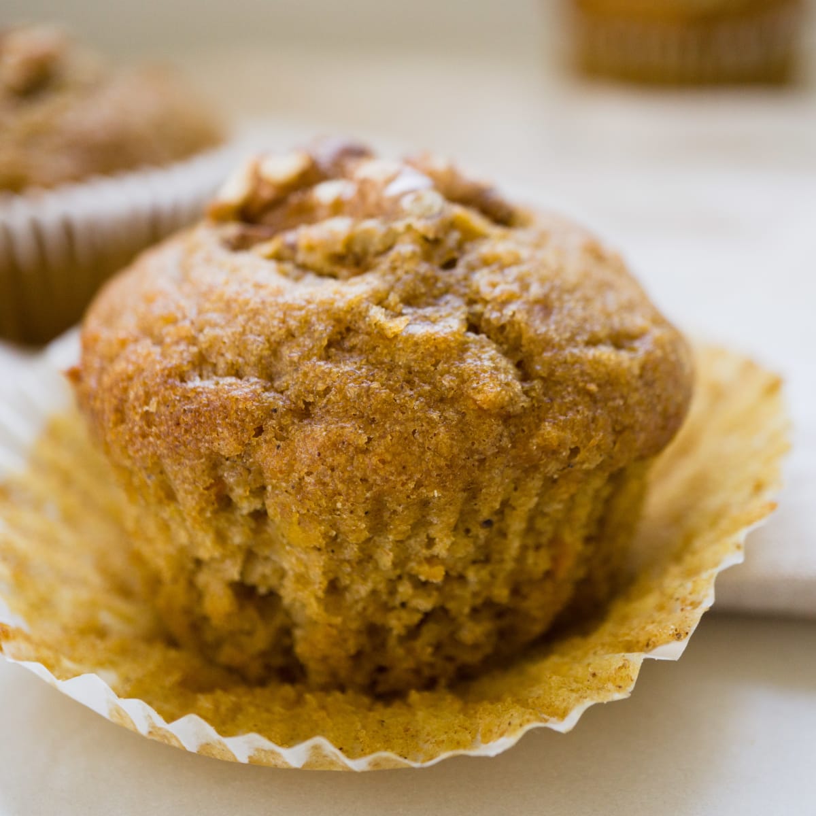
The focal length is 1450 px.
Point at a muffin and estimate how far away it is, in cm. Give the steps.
Location: (375, 421)
Edges: (86, 416), (683, 416)
Span in the image = 683 - 86 = 597 px
Real span ~ 7.3 cm
Depth = focal length * real span / span in the image = 1450 * 7.3 / 597 = 17.7 cm
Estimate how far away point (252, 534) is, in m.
0.175
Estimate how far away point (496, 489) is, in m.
0.169
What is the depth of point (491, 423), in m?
0.166
